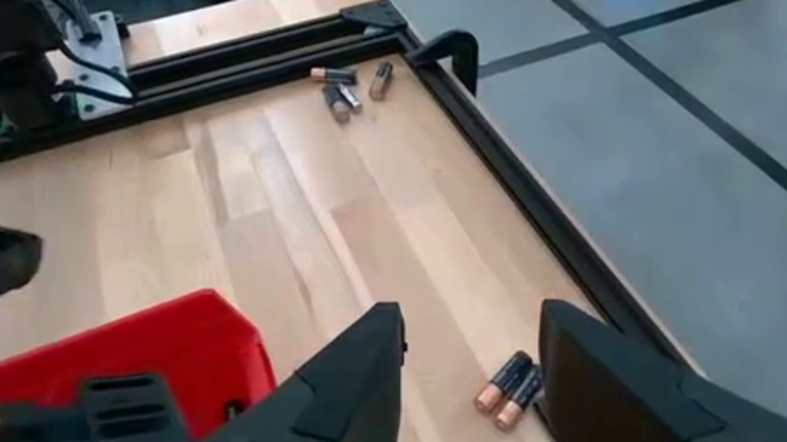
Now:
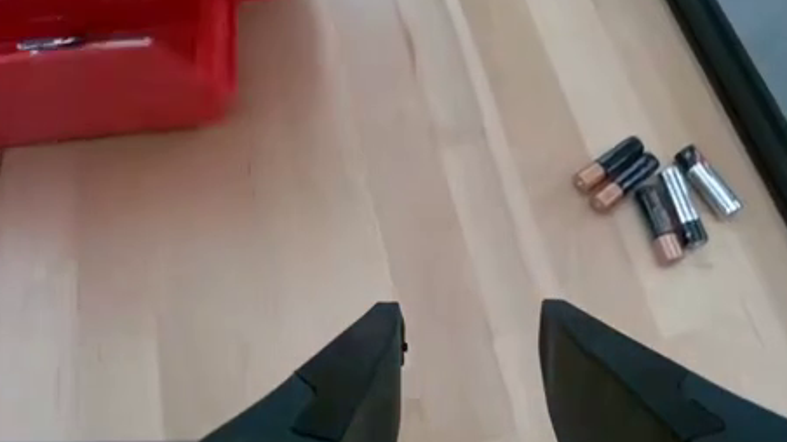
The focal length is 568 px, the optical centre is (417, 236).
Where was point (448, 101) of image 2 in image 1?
hidden
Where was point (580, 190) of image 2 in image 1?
[482, 412]
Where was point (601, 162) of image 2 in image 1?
[496, 382]
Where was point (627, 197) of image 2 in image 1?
[526, 411]
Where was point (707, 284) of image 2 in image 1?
out of view
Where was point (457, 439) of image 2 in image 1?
out of view
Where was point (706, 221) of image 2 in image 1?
hidden
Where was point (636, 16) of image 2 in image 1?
[502, 236]
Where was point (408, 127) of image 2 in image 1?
hidden
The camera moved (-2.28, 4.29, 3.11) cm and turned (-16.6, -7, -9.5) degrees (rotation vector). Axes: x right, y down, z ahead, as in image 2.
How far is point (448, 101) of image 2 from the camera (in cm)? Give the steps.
Match in image 1: hidden, so can't triangulate
Estimated depth ≈ 38.4 cm
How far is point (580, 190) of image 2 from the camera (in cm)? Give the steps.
Match in image 1: (482, 412)
Lens distortion: small
Corrected for the turn = (482, 412) rotated by (16.6, 7, 9.5) degrees = (533, 258)
Disparity in y = 258 - 190 = 68 px
Pixels from centre = 258 - 236 = 22 px
Depth = (focal length * move down - pixels from centre * move ahead) / disparity = (568 * 4.29 - 22 * 3.11) / 68 = (2436.72 - 68.42) / 68 = 2368.3 / 68 = 34.8 cm
